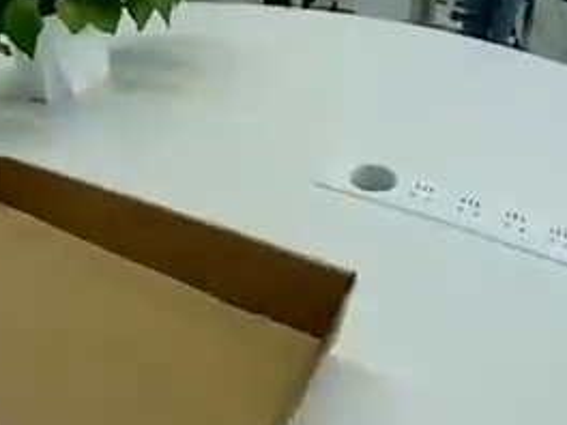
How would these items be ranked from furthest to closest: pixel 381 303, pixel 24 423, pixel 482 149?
pixel 482 149
pixel 381 303
pixel 24 423

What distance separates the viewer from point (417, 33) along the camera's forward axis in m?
0.783

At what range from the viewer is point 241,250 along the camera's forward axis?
0.774 feet

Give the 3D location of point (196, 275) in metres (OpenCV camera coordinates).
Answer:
(-0.048, 0.035, 0.247)

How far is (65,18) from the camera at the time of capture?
443 millimetres

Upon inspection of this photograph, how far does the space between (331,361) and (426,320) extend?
2.66 inches

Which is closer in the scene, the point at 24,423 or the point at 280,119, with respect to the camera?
the point at 24,423

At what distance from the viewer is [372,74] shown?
593 millimetres

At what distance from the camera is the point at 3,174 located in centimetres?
30.7

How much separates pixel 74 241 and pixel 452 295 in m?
0.252

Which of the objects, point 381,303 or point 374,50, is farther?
point 374,50

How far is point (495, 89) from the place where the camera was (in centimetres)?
57.5

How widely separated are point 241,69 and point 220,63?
0.155ft

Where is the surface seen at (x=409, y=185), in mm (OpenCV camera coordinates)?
(109, -24, 382)

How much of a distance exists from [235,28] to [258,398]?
29.76 inches

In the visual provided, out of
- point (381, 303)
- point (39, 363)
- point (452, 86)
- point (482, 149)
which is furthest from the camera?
point (452, 86)

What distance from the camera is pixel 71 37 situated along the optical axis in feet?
1.719

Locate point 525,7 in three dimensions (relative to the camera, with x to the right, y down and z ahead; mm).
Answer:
(1470, -1255, 2252)

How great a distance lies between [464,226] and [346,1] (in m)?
3.078

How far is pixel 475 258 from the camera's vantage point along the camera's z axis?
310mm

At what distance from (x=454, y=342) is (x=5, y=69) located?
89.3cm

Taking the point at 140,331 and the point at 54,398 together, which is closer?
the point at 54,398

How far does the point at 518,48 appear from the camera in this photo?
2.439 metres
